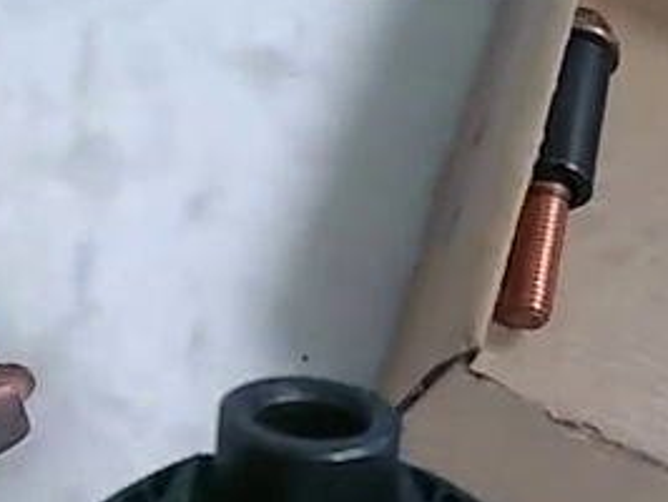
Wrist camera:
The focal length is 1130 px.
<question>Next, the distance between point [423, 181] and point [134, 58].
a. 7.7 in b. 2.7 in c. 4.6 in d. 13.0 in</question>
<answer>b</answer>
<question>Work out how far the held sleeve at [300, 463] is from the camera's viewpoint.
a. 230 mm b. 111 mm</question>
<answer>b</answer>
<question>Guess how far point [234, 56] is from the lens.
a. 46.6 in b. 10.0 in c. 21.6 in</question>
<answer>b</answer>
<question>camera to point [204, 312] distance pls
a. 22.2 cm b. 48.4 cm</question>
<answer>a</answer>
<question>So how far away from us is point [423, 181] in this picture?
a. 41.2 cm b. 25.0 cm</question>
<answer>b</answer>
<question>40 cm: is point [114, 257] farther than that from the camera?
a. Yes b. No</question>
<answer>b</answer>
